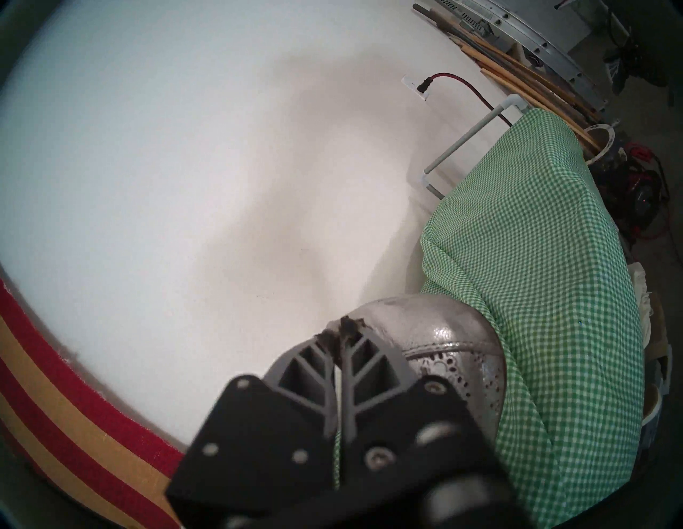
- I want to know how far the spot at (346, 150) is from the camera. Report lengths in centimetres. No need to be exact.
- 61 cm
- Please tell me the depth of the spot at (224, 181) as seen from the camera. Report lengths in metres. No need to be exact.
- 0.46 m
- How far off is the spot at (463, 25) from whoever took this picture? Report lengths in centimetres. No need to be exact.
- 151 cm
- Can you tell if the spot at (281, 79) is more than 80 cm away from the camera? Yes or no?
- no
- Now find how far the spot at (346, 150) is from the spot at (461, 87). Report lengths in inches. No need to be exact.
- 33 in
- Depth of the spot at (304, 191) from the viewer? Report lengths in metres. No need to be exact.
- 0.52 m
